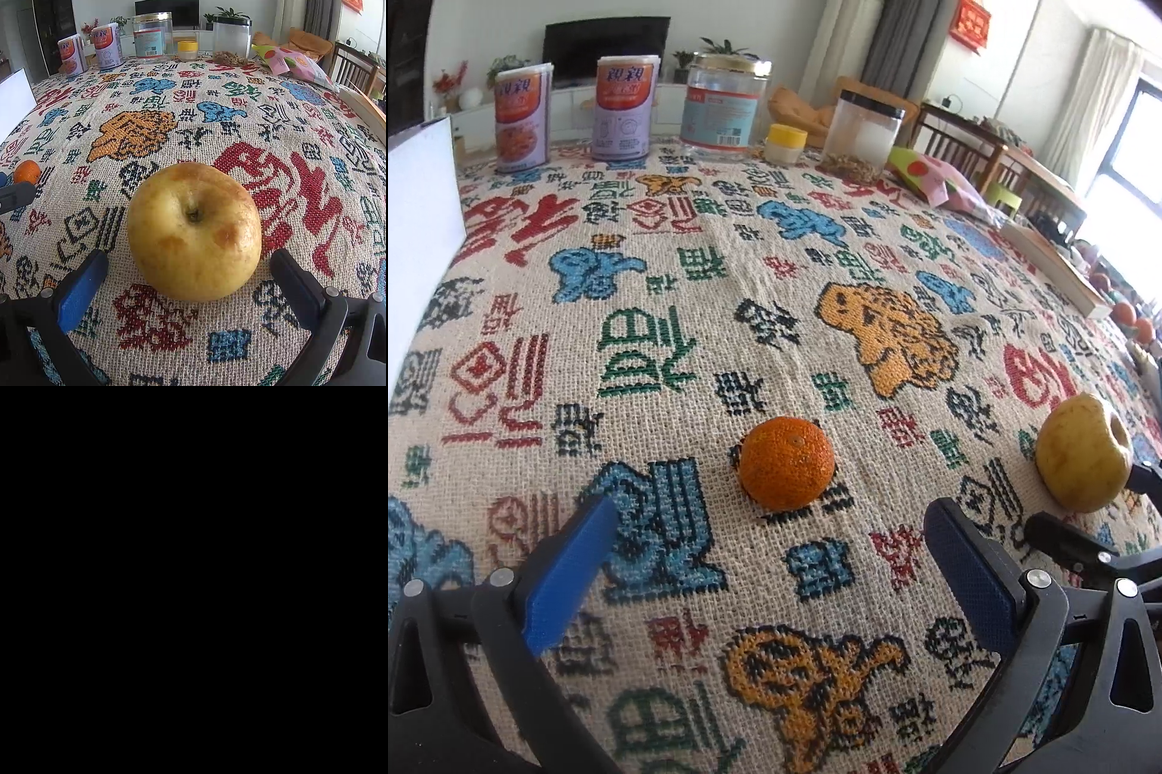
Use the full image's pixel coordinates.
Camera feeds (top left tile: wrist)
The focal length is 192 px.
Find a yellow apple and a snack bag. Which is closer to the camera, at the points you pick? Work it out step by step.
Yellow apple: at (195, 232), depth ≈ 7.9 cm
Snack bag: at (294, 64), depth ≈ 28.5 cm
Depths: 7.9 < 28.5
Closer to the camera: yellow apple
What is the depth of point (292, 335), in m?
0.078
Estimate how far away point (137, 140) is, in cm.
17.7
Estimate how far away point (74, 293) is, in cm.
6.6
